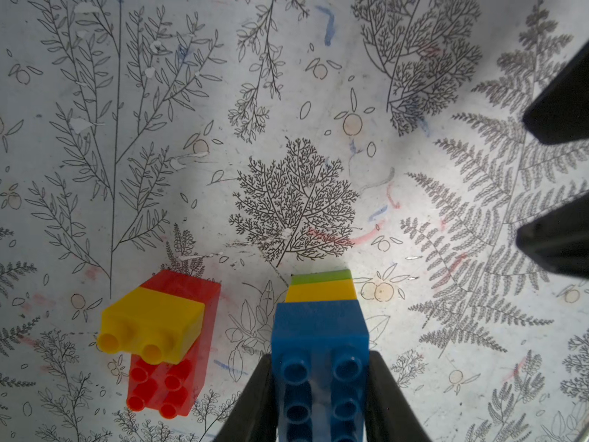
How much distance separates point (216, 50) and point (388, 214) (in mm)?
105

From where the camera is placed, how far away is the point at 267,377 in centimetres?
8.0

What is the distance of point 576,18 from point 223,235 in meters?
0.18

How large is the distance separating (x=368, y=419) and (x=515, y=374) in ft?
0.38

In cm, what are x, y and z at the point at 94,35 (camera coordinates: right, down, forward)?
(-8.6, -7.6, 11.8)

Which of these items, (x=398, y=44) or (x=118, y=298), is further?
(x=118, y=298)

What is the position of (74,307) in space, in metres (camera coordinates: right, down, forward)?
(-0.120, 0.045, 0.149)

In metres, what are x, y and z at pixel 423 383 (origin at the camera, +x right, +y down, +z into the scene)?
(0.075, 0.088, 0.137)

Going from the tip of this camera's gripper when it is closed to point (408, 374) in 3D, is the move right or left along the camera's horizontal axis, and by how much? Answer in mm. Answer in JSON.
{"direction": "right", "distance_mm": 56}

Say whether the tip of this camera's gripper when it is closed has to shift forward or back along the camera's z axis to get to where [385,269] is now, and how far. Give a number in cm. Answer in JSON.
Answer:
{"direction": "forward", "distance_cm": 3.1}

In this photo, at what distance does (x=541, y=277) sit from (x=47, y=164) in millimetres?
254

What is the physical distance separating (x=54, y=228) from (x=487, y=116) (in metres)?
0.22

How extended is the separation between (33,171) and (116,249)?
0.05 meters

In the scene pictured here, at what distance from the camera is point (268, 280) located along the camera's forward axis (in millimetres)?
134

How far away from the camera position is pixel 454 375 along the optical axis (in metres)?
0.13

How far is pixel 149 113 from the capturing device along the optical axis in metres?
0.12

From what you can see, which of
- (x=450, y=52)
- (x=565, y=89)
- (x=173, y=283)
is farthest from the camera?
(x=173, y=283)

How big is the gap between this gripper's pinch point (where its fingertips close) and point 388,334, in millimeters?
59

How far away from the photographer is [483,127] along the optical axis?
107 millimetres

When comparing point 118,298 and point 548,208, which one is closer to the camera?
point 548,208

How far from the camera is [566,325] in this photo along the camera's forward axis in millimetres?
121

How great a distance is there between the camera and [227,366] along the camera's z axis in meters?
0.15

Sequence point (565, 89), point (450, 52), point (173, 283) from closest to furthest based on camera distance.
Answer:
point (565, 89) < point (450, 52) < point (173, 283)

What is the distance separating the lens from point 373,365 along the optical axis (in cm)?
8.1

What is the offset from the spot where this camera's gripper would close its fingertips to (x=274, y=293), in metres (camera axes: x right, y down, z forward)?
(-0.019, -0.015, 0.041)

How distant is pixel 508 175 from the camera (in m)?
0.11
